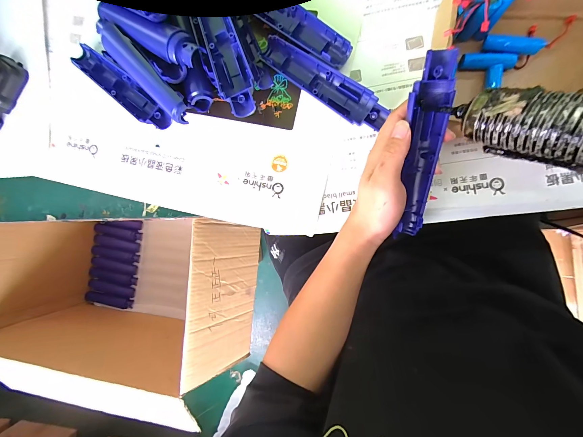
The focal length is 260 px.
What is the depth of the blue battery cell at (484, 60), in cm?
27.4
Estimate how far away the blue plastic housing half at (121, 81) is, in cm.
34.1
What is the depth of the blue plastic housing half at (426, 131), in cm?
24.1
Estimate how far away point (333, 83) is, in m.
0.293
